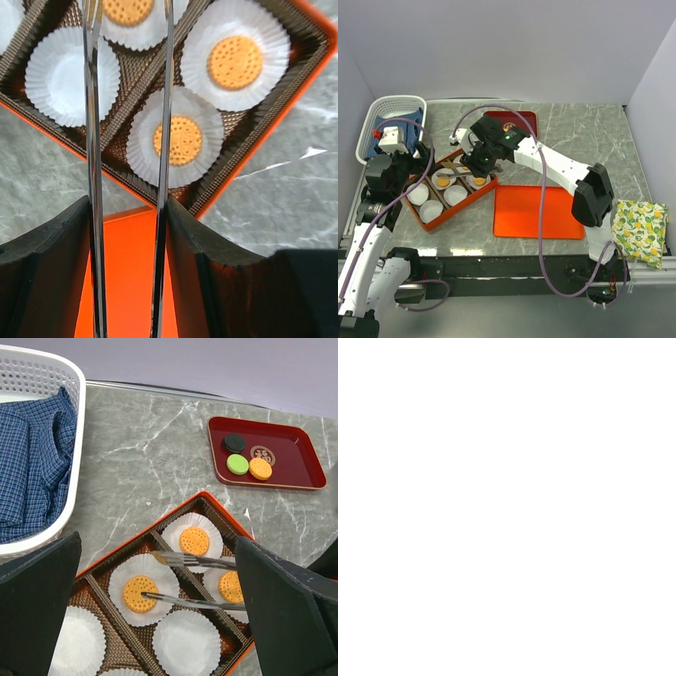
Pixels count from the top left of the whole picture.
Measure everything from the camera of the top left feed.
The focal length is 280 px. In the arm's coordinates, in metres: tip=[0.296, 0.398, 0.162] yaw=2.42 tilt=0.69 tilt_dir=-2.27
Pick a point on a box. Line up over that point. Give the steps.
Box: pixel (132, 92)
Where the gripper would land: (135, 162)
Error right in the picture: about -0.001 m
Error up in the picture: about 0.065 m
Picture right, in the arm's axes = (cos(yaw), sin(yaw)) = (cos(2.42), sin(2.42)) = (-0.751, 0.661)
Picture up, in the arm's axes = (-sin(yaw), cos(yaw)) = (-0.661, -0.751)
Move = error right * picture right + error up * picture up = -0.001 * (-0.751, 0.661) + 0.065 * (-0.661, -0.751) = (-0.042, -0.049) m
New position = tip + move = (0.296, 0.398) + (-0.042, -0.049) = (0.254, 0.349) m
Length of the move = sqrt((-0.042)^2 + (-0.049)^2) = 0.065 m
Lined up to begin with (within 0.02 m)? 0.065 >= 0.02, so no
